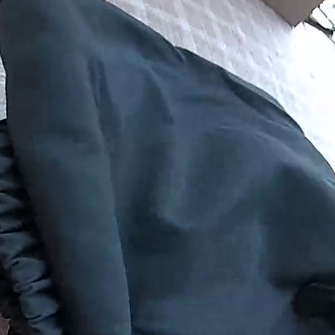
How far into the scene is the spot at pixel x=67, y=163, counting from the camera?
3.1 inches
What's the camera's distance to the spot at pixel x=115, y=255?
3.1 inches
dist the spot at pixel x=49, y=83 to the spot at pixel x=21, y=55?
0.5 inches
How far from the spot at pixel x=76, y=334 is the spot at pixel x=67, y=163?
1.5 inches
how far is it the spot at pixel x=73, y=174 to the spot at pixel x=115, y=255
0.8 inches
What's the z-distance of the spot at pixel x=21, y=55 from the camera?
3.3 inches
